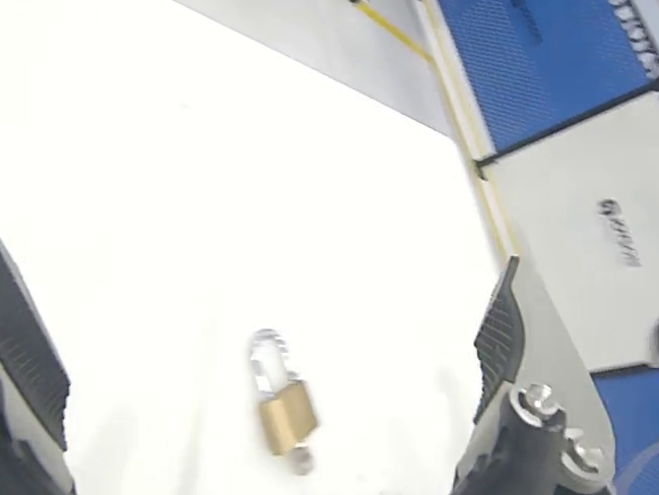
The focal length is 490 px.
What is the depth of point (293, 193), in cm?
40.6
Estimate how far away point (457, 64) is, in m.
3.191
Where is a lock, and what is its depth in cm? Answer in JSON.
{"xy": [287, 415], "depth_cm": 31.1}
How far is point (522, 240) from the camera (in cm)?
297.0
